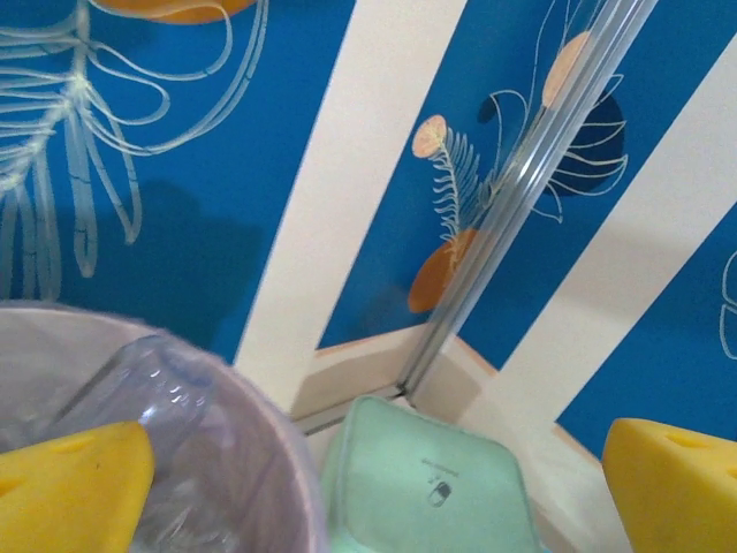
Along the camera's depth axis, how much farther is point (332, 398) than point (29, 175)?
Options: 248 millimetres | 448 millimetres
448 millimetres
Along the camera's depth axis, how much farther is point (249, 386) than point (83, 474)?
Options: 1326 millimetres | 190 millimetres | 363 millimetres | 694 millimetres
190 millimetres
Along the camera's depth axis, how much farther is point (363, 527) than point (73, 249)?
Options: 142 millimetres | 228 millimetres
142 millimetres
dist point (332, 398) to point (363, 527)?
Options: 108 millimetres | 275 millimetres | 173 millimetres | 437 millimetres
275 millimetres
how far is point (83, 474) from point (29, 175) in real life
Options: 273 millimetres | 163 millimetres
273 millimetres
how far is point (73, 249) from point (448, 241) in real life
Options: 1018 millimetres | 226 millimetres | 479 millimetres | 106 millimetres
479 millimetres
How much distance separates the camera from point (448, 241)?
Options: 1333 millimetres | 2661 millimetres | 668 millimetres | 334 millimetres
668 millimetres
